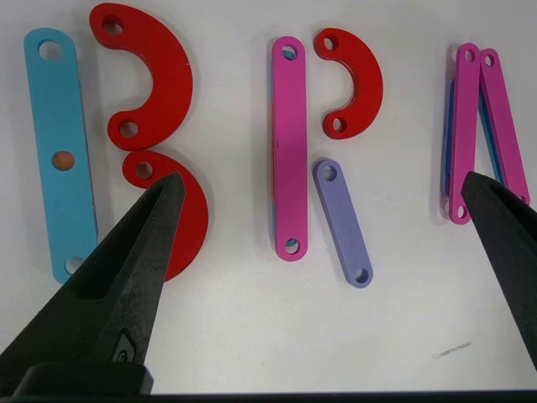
Operator: Sweeping across the picture rightward, which of the long pink strip near (x=466, y=66) or the blue strip near (x=53, y=84) gets touched first?
Robot: The blue strip.
Operator: Should the photographer's focus distance for the blue strip near (x=53, y=84) be set farther or nearer compared with that for the long pink strip near (x=466, y=66)?
Robot: Nearer.
Operator: In a mirror-image copy of this picture, where would the blue strip near (x=53, y=84) be relative to the long pink strip near (x=466, y=66): right or left?
Robot: Right.
Operator: Dragging both straight at the camera, does the blue strip near (x=53, y=84) reach it before the long pink strip near (x=466, y=66)?
Robot: Yes.
